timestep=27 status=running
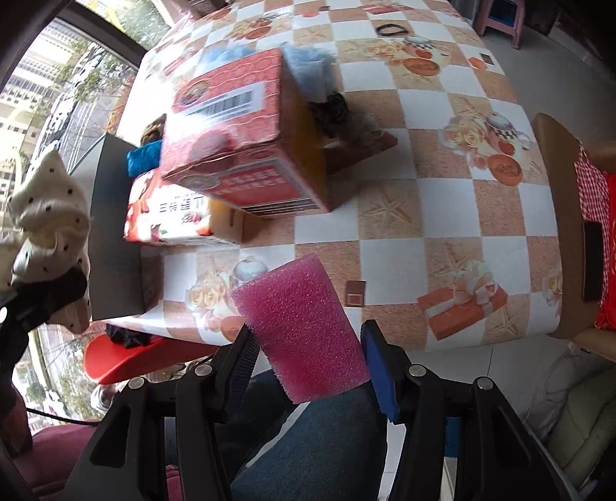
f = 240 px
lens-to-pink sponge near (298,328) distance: 104mm.
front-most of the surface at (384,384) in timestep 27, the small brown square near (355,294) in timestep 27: The surface at (384,384) in timestep 27.
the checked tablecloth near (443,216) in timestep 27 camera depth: 210mm.
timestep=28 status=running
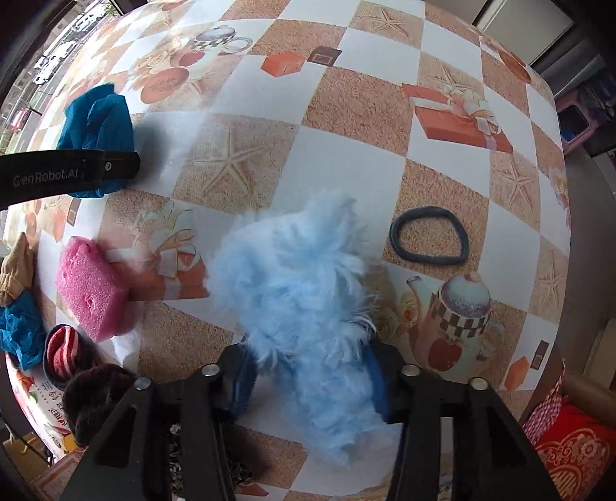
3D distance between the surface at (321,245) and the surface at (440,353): 102mm.
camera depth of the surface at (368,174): 124mm.
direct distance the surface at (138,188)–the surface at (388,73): 196mm.
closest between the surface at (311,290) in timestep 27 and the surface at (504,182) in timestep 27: The surface at (311,290) in timestep 27.
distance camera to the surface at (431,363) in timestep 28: 123mm.
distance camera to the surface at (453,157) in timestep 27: 207mm.
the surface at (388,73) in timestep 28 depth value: 125mm.
